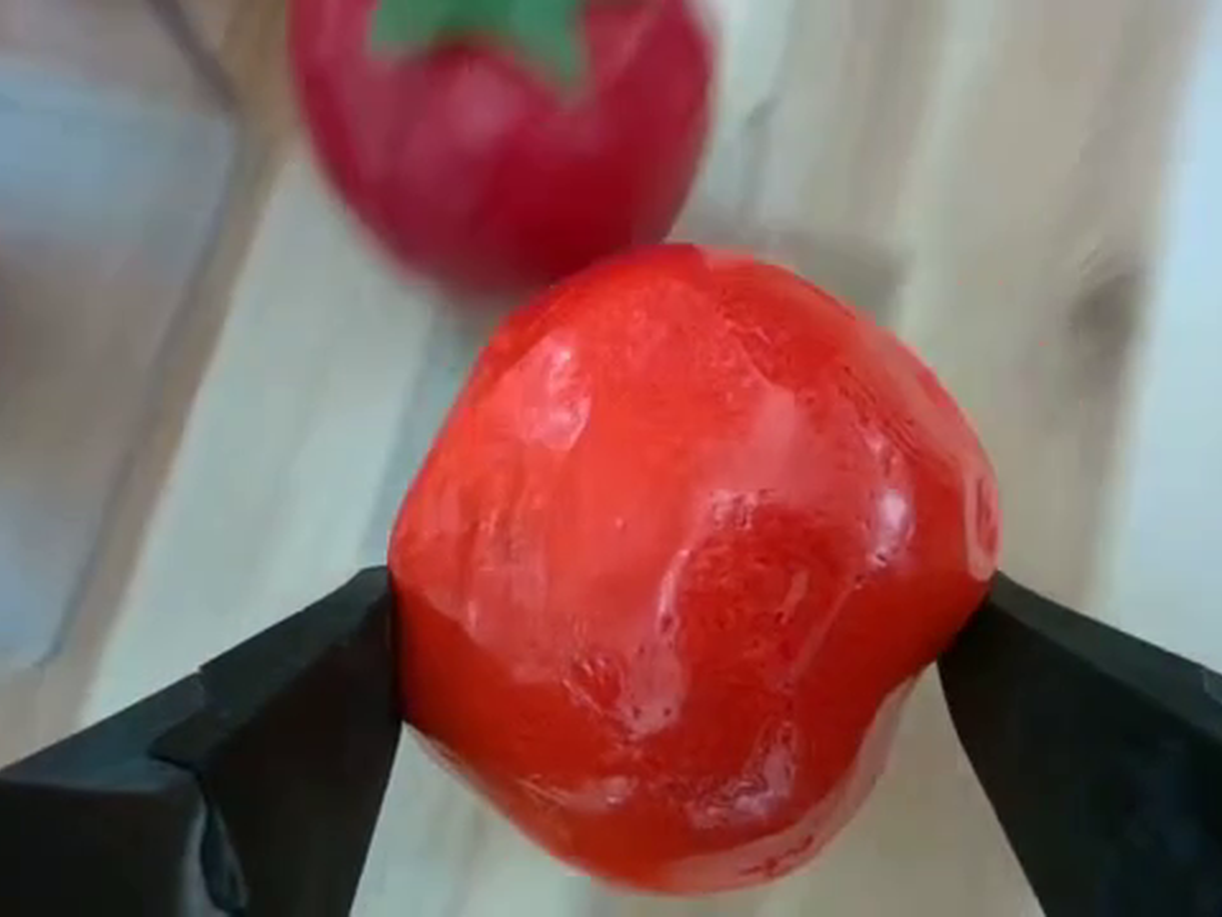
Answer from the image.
1. Hey, how wide's the red tomato at <688, 561>? Give it in inches. Digits only.
2.3
2. Report the depth value at the red tomato at <688, 561>. Give it in inches. Digits only.
3.1
